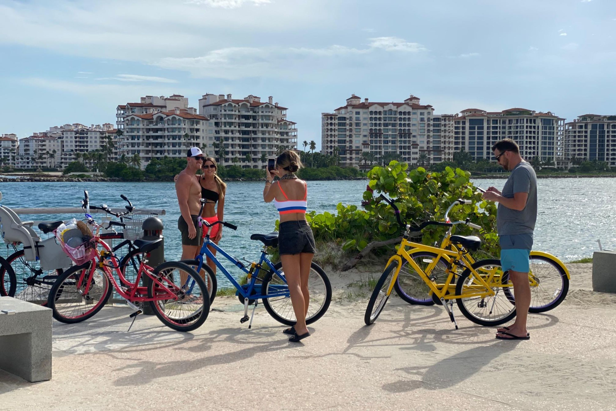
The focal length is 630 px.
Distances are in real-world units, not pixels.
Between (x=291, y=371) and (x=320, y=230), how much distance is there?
5764 mm

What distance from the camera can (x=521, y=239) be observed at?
18.4 ft

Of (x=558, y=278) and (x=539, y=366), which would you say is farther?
(x=558, y=278)

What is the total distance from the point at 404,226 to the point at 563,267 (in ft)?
5.59

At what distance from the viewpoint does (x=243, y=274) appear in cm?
1698

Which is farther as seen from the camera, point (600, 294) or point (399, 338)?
point (600, 294)

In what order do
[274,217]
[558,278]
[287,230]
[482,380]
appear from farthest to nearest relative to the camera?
[274,217], [558,278], [287,230], [482,380]

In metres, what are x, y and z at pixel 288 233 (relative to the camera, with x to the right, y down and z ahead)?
(-0.17, 0.25, 5.51)

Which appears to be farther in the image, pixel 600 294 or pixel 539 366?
pixel 600 294

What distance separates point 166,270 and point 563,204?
69.3 meters

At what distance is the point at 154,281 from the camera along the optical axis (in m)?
5.87

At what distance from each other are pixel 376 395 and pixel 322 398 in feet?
1.19

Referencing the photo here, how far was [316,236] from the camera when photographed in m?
10.3

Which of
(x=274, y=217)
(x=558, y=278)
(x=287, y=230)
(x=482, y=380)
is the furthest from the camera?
(x=274, y=217)

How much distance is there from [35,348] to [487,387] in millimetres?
3148

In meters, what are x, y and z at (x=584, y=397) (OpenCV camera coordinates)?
(1.84, 1.27, 4.18)

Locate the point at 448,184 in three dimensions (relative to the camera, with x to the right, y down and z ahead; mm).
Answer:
(2142, -326, 9570)

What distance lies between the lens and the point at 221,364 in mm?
4855

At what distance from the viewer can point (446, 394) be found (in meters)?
4.20

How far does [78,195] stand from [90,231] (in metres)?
73.6

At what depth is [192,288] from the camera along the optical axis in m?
5.81

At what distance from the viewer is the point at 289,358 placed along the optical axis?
5.04 meters

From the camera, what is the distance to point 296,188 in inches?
217
